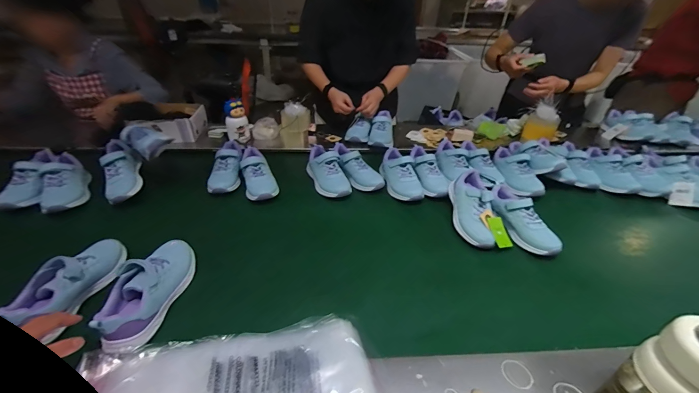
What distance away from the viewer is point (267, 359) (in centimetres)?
49.2

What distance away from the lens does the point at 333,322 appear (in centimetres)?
55.5

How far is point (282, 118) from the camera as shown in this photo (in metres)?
1.12

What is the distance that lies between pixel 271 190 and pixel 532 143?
0.87m

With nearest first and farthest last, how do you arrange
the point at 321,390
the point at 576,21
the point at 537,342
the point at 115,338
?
the point at 321,390 < the point at 115,338 < the point at 537,342 < the point at 576,21

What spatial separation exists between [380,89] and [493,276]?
0.79 meters

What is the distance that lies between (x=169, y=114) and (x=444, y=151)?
3.664 feet

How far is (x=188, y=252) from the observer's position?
0.67 m

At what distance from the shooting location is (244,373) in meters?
0.47

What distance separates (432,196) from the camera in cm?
90.0

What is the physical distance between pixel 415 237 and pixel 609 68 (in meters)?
1.15

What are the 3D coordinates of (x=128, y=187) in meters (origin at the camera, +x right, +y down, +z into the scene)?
(-0.623, -0.026, 0.862)

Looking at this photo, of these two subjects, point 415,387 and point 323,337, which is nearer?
point 415,387

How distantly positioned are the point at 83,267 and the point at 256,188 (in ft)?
1.38

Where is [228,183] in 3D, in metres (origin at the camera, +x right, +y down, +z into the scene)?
(-0.367, -0.039, 0.928)

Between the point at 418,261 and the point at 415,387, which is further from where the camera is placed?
the point at 418,261

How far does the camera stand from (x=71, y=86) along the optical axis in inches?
54.60

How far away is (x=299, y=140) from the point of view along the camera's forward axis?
1.20 m

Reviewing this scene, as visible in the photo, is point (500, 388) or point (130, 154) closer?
point (500, 388)

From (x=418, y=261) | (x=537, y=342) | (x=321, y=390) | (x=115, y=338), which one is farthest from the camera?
(x=418, y=261)

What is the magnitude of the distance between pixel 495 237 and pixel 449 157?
36.8 cm

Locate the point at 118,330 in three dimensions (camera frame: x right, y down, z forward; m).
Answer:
(-0.382, 0.222, 0.504)

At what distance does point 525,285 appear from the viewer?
684 millimetres
